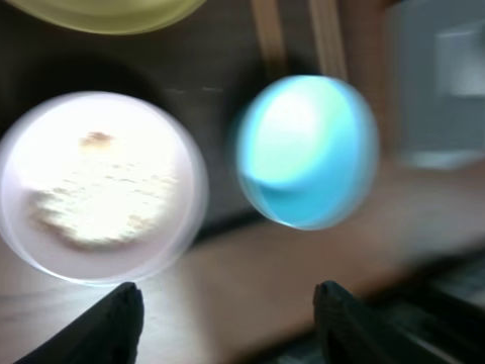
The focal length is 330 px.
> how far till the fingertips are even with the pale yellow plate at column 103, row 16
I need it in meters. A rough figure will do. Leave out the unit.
0.18
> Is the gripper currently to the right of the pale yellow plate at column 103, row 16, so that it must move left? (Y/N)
Y
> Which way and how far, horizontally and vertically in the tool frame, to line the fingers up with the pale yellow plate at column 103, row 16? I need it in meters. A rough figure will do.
0.08 to the left, 0.08 up
